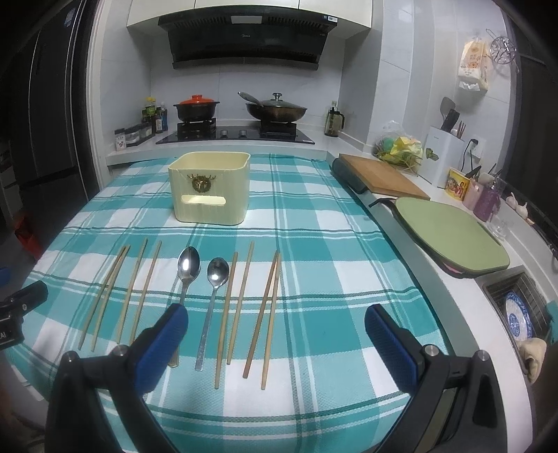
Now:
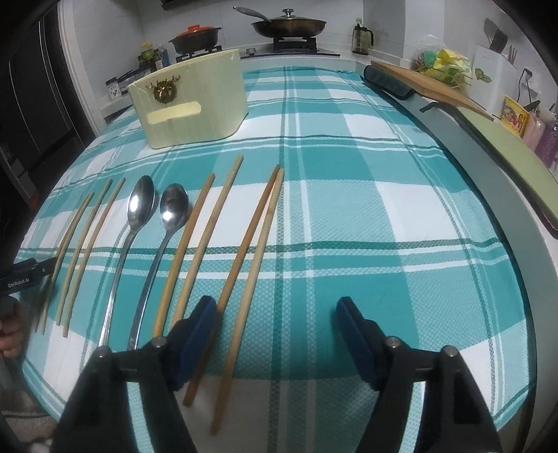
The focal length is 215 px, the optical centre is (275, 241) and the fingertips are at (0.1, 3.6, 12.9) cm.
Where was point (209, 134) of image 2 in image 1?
[226, 220]
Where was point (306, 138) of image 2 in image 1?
[291, 231]
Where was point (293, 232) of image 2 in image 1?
[289, 289]
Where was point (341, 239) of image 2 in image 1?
[315, 293]
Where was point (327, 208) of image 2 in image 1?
[307, 277]
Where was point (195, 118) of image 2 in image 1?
[219, 207]
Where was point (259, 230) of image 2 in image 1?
[272, 289]
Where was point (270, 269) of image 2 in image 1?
[280, 308]
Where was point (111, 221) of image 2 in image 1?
[160, 273]
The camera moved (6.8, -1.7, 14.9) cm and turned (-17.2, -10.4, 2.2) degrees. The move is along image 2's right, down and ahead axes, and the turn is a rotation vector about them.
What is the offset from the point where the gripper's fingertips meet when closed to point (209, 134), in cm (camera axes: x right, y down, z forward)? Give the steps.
In image 1: (226, 220)
Lens distortion: too large to triangulate
Depth by eye: about 26.9 cm
Right of the camera: about -9.4 cm
Down from the camera: about -15.2 cm
From the fingertips = (right, down, depth) - fingertips = (-9.4, -15.2, 26.9) - (0.1, 3.6, 12.9) = (-9.5, -18.8, 14.0) cm
Would closing now pinch that exact spot? no
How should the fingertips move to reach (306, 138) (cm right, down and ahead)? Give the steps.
In image 1: (291, 231)
Lens distortion: too large to triangulate
Depth by eye: about 25.7 cm
Right of the camera: about 4.1 cm
Down from the camera: about -13.4 cm
From the fingertips = (right, down, depth) - fingertips = (4.1, -13.4, 25.7) - (0.1, 3.6, 12.9) = (4.0, -17.0, 12.8) cm
Would closing now pinch that exact spot? no
